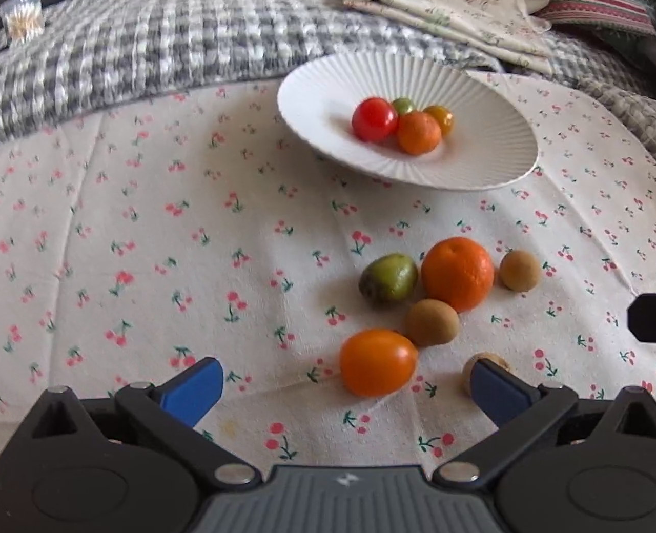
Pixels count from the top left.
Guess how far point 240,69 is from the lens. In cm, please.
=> Maybe 35.1cm.
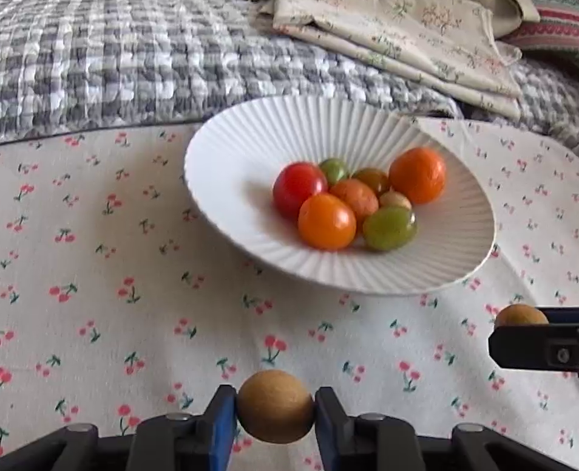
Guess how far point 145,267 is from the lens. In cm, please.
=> Maybe 26.6cm.
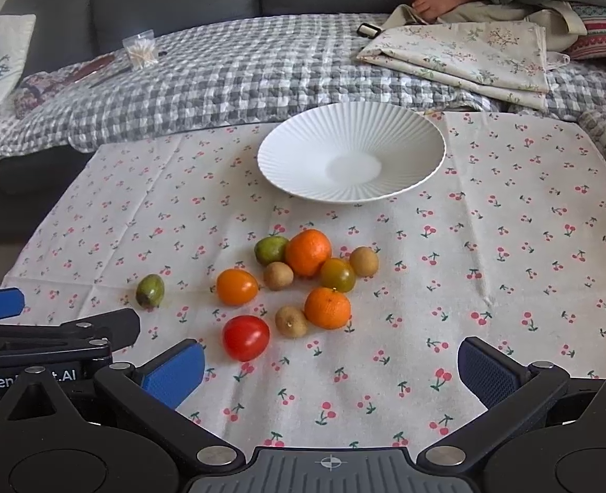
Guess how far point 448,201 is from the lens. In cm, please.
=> Maybe 40.3cm.
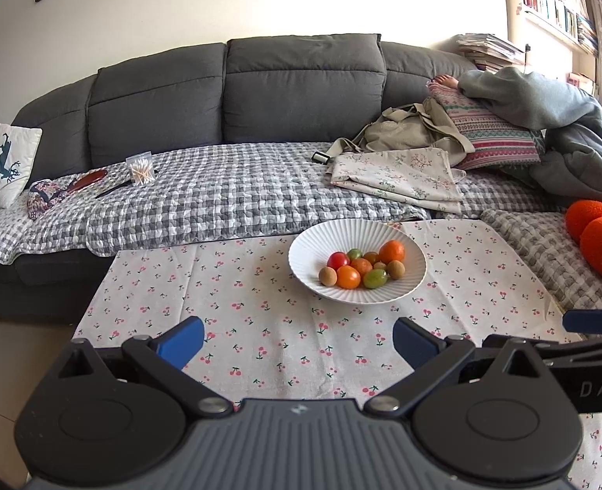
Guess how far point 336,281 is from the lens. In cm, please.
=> Maybe 41.7cm.
